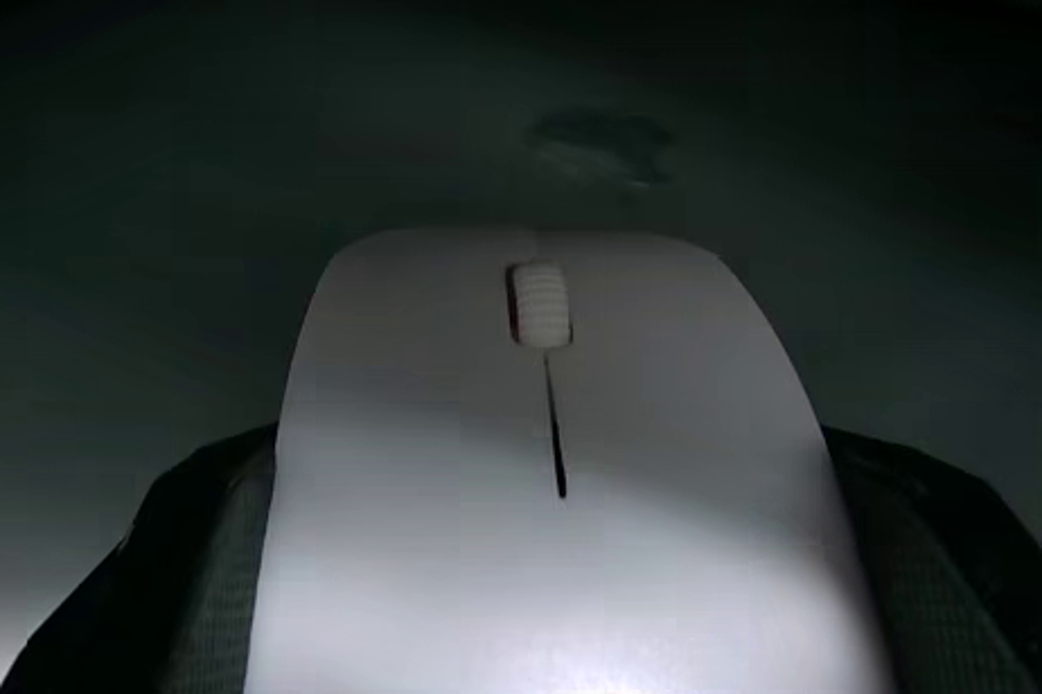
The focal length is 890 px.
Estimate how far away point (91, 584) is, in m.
0.07
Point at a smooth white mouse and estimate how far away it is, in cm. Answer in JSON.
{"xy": [567, 656], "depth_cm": 7.1}
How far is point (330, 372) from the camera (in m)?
0.09
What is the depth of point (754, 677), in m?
0.07
